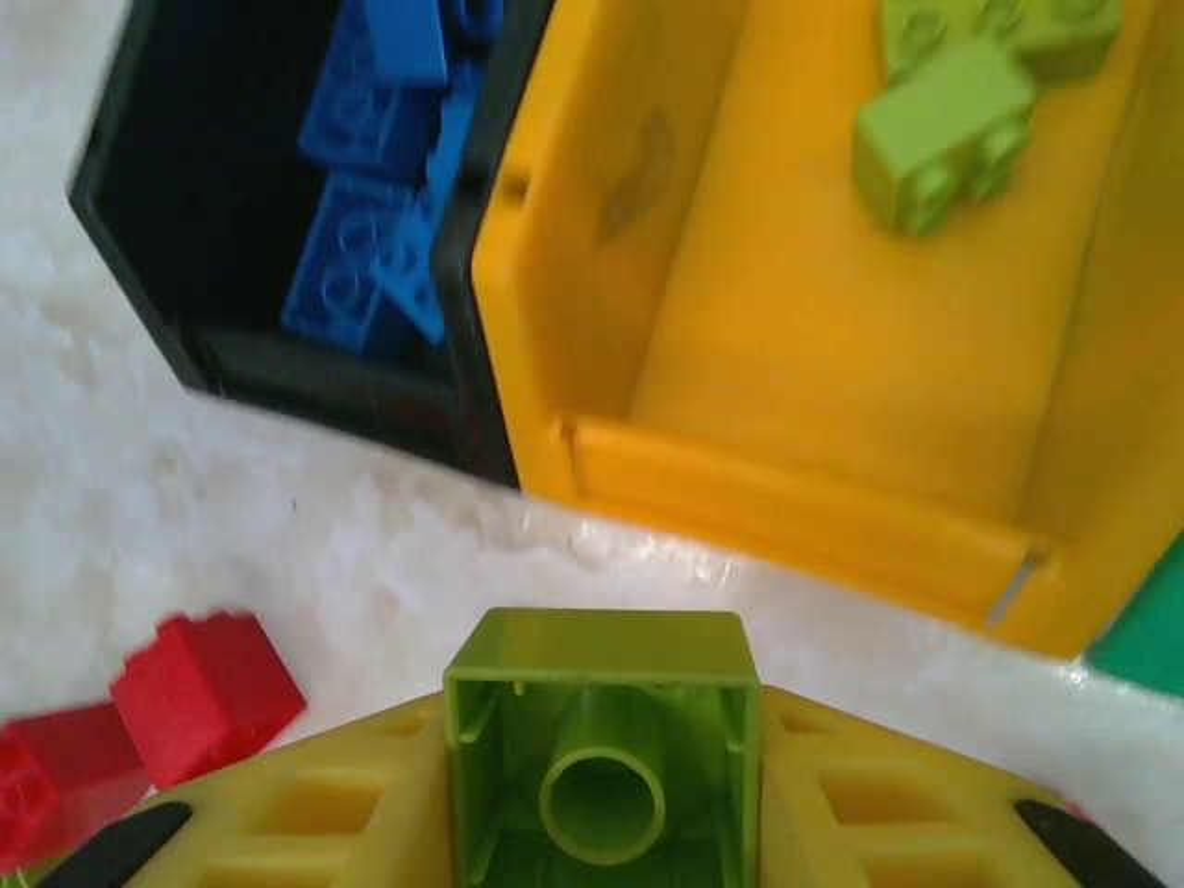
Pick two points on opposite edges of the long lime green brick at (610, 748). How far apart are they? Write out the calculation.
Actual size ≈ 3.2 cm
Edges: (448, 748), (759, 748)
Size in the image = 759 − 448 = 311 px
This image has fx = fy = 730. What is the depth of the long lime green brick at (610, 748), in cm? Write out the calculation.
Distance from the camera = focal length × actual size ÷ size in the image = 730 × 3.2 ÷ 311 = 7.5 cm
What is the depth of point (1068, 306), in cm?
16.9
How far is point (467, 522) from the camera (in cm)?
21.8
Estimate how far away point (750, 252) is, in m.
0.20
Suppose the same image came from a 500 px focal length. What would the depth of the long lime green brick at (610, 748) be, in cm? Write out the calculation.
Distance from the camera = focal length × actual size ÷ size in the image = 500 × 3.2 ÷ 311 = 5.1 cm
